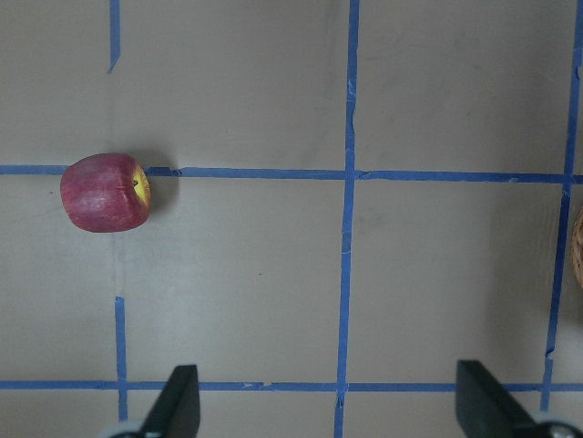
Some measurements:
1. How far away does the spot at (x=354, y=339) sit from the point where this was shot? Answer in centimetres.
approx. 47.2 cm
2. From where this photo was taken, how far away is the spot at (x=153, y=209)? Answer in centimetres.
approx. 45.0 cm
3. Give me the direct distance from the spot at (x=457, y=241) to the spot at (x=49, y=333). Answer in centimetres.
approx. 45.8 cm
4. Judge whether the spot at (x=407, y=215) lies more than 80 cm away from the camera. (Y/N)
N
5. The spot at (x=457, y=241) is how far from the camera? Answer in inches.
approx. 18.1 in
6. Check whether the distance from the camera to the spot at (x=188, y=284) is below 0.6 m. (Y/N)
Y
